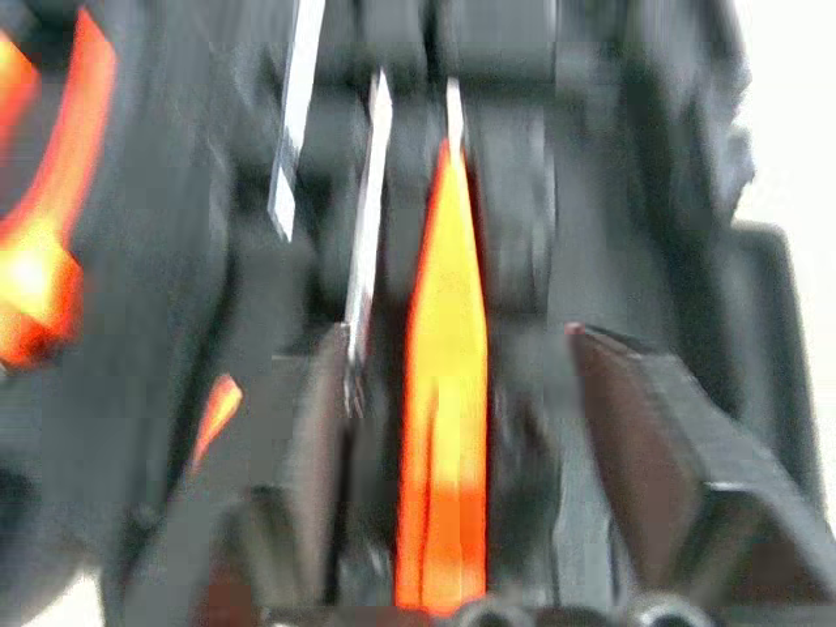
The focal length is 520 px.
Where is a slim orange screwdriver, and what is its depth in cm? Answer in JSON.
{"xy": [442, 519], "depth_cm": 9.5}
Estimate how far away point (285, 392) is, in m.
0.103
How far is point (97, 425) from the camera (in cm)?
10.5
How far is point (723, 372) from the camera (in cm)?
10.7
